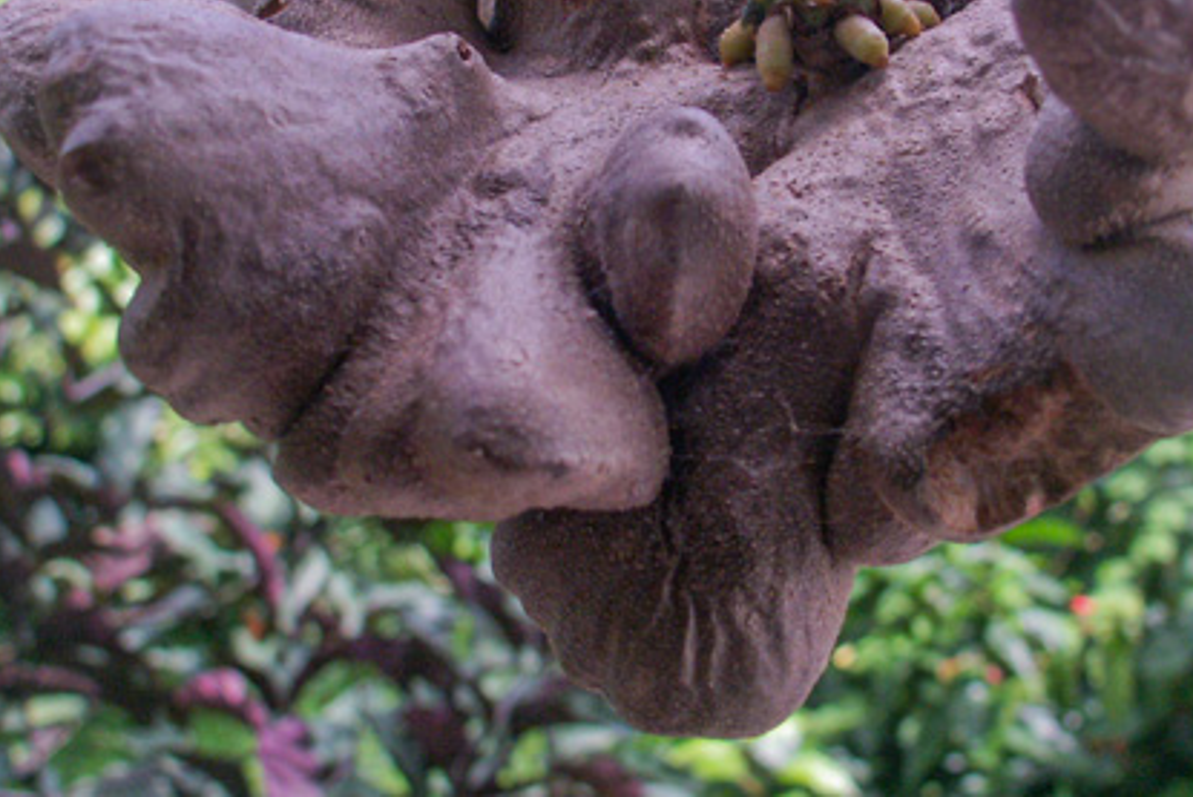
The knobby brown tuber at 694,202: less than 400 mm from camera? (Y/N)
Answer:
Y
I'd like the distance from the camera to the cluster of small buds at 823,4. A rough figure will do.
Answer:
approx. 203 mm
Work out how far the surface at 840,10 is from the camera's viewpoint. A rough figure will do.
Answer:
approx. 205 mm
